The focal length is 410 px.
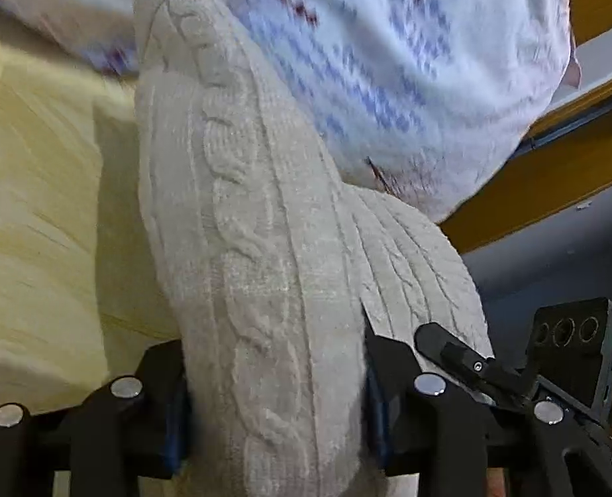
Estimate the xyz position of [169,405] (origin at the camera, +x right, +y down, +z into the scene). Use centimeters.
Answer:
(-2.8, 3.4, 7.8)

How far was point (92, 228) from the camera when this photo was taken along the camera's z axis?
16.8 cm

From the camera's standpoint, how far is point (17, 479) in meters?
0.051

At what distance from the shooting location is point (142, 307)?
0.178 m

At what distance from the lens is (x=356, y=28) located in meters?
0.233

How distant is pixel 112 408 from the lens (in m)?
0.072

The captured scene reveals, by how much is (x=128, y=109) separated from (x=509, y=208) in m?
1.713

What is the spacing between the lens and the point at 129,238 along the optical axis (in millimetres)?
184

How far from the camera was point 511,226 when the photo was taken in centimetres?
159.7

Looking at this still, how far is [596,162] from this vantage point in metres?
1.376

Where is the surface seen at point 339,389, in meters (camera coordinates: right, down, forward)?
(0.008, 0.031, 0.085)

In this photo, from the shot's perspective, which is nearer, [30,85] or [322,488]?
[322,488]

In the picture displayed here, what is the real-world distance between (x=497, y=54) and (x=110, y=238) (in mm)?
329

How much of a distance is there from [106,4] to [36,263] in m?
0.126

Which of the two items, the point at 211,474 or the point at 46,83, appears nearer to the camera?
the point at 211,474

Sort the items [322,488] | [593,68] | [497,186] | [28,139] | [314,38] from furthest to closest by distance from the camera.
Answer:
1. [497,186]
2. [593,68]
3. [314,38]
4. [28,139]
5. [322,488]

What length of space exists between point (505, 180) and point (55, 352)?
181.0 cm

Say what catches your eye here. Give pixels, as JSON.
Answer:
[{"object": "folded beige cable-knit sweater", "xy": [255, 241]}]
